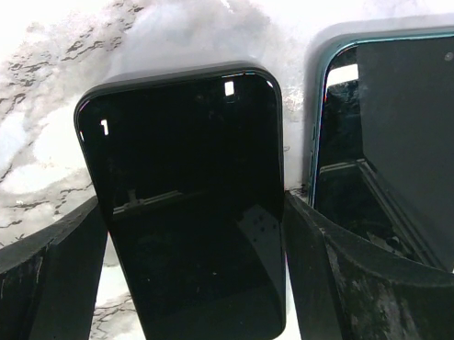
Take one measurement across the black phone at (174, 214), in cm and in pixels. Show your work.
True size ≈ 7.0 cm
Opposite edges: (107, 226), (283, 197)
Size in pixels = sqrt((283 - 107)^2 + (226 - 197)^2) = 178 px
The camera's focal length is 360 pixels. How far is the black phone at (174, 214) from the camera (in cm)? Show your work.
Distance from the camera = focal length * true size / size in pixels = 360 * 7.0 / 178 = 14.2 cm
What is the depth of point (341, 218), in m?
0.15
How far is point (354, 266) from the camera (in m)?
0.07
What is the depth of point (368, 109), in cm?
12.9
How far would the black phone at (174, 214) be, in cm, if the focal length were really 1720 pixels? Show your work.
Distance from the camera = focal length * true size / size in pixels = 1720 * 7.0 / 178 = 67.6 cm
